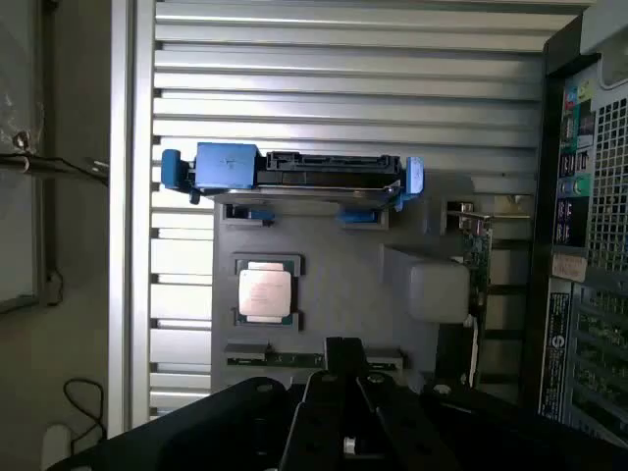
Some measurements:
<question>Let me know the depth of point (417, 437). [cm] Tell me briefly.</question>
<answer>Point (417, 437) is at a depth of 7.8cm.</answer>
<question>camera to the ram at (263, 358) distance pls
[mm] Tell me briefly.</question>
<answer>The distance between the lens and the ram at (263, 358) is 307mm.</answer>
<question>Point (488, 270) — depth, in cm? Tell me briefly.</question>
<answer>From the viewpoint of this photo, point (488, 270) is 24.6cm away.</answer>
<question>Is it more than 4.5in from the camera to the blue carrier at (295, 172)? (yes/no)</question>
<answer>yes</answer>
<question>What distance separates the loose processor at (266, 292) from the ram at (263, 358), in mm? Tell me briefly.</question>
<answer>Between the loose processor at (266, 292) and the ram at (263, 358), the distance is 52mm.</answer>
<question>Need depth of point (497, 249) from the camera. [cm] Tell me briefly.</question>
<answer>Point (497, 249) has a depth from the camera of 33.1cm.</answer>
